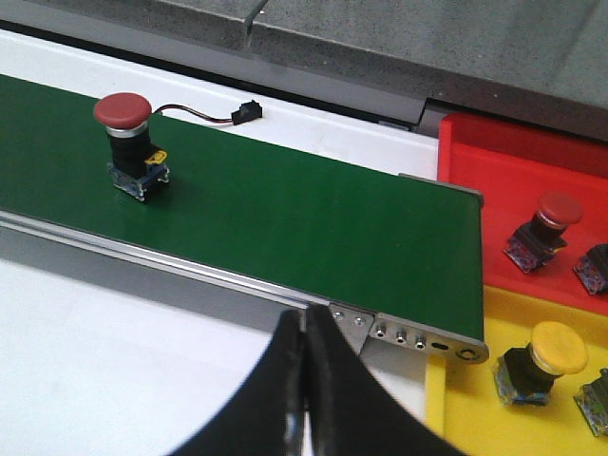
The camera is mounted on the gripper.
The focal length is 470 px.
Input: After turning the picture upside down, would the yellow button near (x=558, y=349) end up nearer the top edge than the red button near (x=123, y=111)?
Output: yes
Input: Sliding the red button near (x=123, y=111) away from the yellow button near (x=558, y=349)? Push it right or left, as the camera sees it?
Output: left
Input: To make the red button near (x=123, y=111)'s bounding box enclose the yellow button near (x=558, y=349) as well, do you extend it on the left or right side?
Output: right
